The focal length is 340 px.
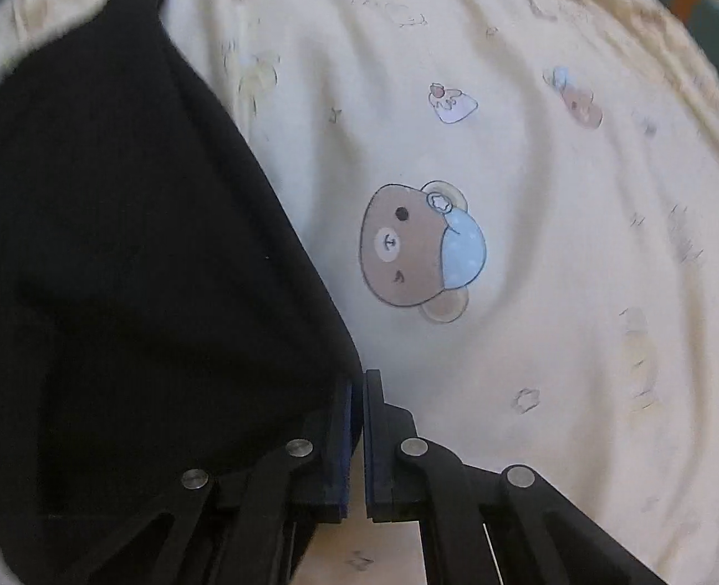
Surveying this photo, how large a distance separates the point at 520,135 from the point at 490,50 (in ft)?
0.29

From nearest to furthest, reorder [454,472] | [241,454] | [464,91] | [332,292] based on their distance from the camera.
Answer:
[454,472], [241,454], [332,292], [464,91]

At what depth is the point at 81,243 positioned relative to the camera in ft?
0.35

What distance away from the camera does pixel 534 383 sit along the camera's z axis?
131 millimetres

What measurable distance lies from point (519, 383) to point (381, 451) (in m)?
0.08

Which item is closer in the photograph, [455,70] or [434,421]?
[434,421]

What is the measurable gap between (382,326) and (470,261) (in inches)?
1.90

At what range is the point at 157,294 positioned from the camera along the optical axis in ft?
0.37

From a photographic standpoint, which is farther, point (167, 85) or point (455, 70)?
point (455, 70)

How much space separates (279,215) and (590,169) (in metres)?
0.18

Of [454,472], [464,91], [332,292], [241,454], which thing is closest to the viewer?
[454,472]

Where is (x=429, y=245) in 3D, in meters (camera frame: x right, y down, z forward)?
(0.030, -0.020, 0.142)

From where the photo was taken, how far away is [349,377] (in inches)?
4.57

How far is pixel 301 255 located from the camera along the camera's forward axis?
126 millimetres

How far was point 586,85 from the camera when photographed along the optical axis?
0.646 ft

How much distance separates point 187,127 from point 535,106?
20.3 cm

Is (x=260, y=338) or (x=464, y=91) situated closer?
(x=260, y=338)

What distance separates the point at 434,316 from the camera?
5.28 inches

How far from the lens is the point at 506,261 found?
0.14m

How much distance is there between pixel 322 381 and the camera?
119 millimetres

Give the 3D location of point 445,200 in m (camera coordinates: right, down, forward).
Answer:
(0.039, -0.042, 0.149)

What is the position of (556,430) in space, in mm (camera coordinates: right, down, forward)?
(88, 62, 126)

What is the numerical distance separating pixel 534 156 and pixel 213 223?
167 millimetres
